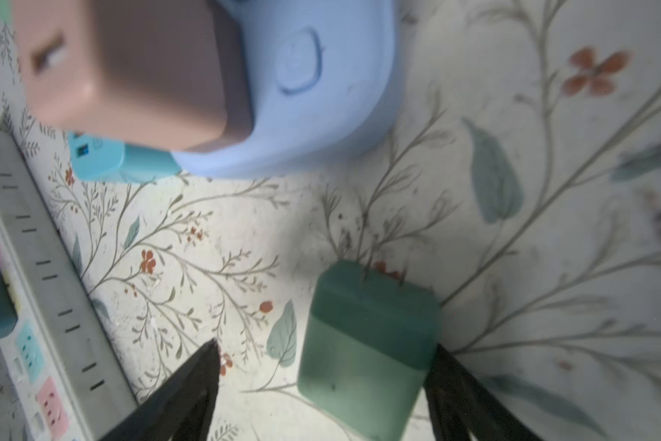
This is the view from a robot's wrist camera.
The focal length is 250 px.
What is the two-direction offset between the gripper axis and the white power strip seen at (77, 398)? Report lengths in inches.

It's 6.1 inches to the left and 3.3 inches down in the gripper's frame.

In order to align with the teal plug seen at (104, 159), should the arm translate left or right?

Easy: left.

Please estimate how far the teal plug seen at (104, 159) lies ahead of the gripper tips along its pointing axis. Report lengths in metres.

Still 0.060 metres.

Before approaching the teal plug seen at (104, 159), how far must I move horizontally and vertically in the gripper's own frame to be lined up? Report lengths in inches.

The in-plane displacement from the gripper axis to the teal plug seen at (104, 159) amounts to 4.1 inches to the left and 2.1 inches up.

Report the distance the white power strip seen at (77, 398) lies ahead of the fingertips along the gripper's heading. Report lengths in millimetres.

Roughly 32 millimetres.

